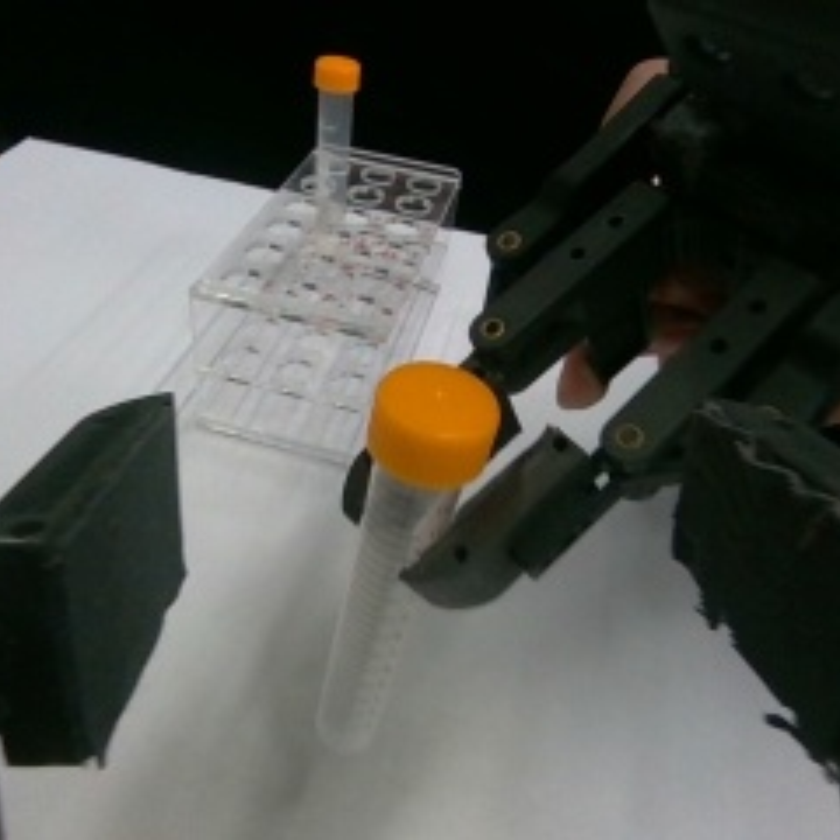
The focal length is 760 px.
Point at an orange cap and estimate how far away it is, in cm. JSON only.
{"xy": [435, 411], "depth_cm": 12.1}
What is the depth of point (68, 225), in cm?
45.7
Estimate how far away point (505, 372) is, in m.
0.167
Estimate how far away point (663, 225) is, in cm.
16.4
